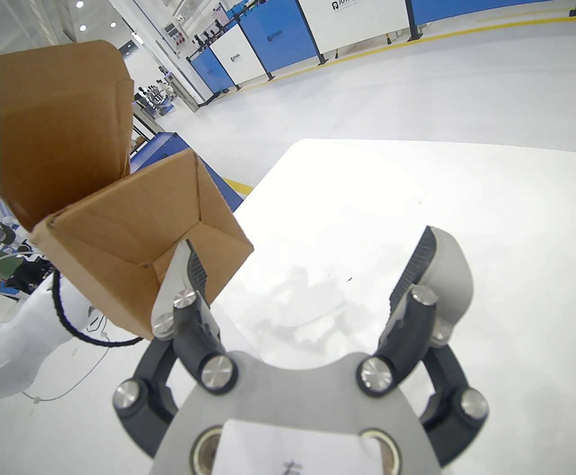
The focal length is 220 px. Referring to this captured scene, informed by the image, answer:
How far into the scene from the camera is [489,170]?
393 millimetres

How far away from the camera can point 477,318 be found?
0.283 m

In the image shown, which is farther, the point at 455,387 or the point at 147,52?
the point at 147,52

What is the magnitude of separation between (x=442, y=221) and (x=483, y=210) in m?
0.064

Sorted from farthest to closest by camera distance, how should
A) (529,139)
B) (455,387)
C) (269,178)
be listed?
(529,139), (269,178), (455,387)

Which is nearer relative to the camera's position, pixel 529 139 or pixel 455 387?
pixel 455 387

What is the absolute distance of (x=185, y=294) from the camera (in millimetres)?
83

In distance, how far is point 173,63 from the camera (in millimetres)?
4518

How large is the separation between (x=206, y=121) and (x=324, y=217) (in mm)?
5128

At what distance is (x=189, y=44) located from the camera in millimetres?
4583

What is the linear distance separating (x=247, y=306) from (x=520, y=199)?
54.4 cm

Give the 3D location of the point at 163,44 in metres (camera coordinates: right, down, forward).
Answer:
(-2.819, -3.948, 4.276)

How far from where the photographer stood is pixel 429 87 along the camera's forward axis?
5.670 feet

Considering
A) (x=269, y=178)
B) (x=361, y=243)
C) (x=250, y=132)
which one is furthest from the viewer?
(x=250, y=132)

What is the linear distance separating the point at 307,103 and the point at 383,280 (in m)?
2.904

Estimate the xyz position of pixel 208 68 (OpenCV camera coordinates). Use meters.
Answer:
(-1.971, -3.678, 4.741)

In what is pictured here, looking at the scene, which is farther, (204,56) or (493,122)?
(204,56)

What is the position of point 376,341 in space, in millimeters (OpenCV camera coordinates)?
(127, 172, 325)

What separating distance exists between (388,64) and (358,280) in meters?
2.838

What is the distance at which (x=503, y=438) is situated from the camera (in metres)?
0.205

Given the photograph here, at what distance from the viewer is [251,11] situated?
3.290 meters

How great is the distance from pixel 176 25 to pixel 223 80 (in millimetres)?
1494

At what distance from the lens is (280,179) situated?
713 millimetres
